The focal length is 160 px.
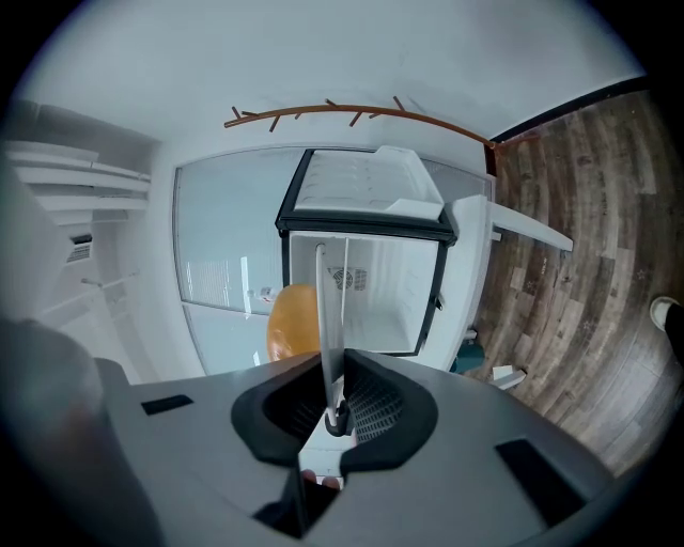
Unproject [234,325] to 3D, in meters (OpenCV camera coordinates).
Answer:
(-0.797, 0.405, 1.042)

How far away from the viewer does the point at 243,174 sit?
2.655 feet

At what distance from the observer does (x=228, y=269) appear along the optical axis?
37.22 inches

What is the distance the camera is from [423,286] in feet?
1.533

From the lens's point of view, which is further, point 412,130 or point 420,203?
point 412,130

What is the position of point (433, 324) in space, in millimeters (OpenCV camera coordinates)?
(297, 173, 468)

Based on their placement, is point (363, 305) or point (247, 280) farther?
point (247, 280)

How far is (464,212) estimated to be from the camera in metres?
0.351

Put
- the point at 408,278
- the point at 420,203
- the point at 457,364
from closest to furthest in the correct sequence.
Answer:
the point at 420,203 < the point at 408,278 < the point at 457,364

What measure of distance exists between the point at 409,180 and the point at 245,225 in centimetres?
91.6

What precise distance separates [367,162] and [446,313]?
54.4 centimetres

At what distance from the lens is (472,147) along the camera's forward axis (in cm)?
74.7

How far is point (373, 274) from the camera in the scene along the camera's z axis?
2.101 ft

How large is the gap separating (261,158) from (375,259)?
0.892 m

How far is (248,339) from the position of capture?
107.3 centimetres

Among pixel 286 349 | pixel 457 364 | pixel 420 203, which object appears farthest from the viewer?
pixel 457 364

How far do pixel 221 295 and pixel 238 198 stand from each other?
675 millimetres

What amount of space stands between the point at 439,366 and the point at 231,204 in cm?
129.4

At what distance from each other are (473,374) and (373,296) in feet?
3.494

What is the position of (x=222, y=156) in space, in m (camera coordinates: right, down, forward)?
(-0.763, -0.738, 0.767)

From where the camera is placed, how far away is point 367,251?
61.8cm

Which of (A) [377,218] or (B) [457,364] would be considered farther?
(B) [457,364]

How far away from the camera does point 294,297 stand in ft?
0.428
